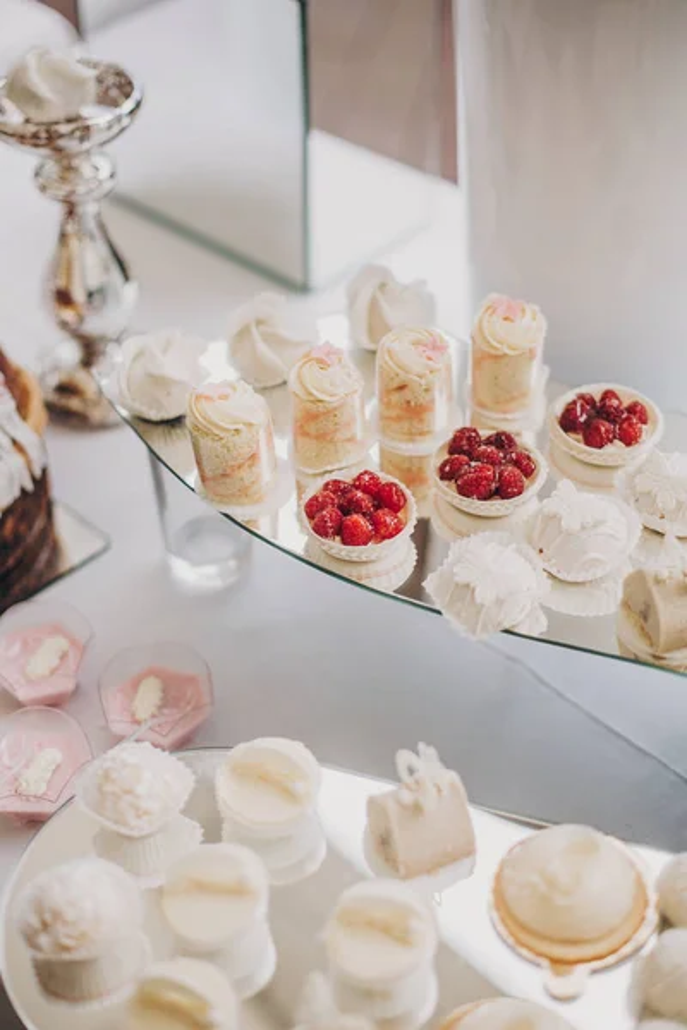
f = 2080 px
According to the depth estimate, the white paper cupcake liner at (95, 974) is 815 mm from the camera.
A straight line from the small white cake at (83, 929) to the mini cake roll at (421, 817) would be 146 mm long.
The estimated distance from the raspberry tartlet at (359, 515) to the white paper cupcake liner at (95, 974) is 221 mm.
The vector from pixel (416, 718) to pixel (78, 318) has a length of 332 mm.
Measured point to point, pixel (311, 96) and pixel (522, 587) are 411 mm apart.
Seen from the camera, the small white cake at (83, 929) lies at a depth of 804 mm.
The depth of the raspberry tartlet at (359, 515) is 892 mm.
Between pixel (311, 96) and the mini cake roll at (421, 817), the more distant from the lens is pixel (311, 96).
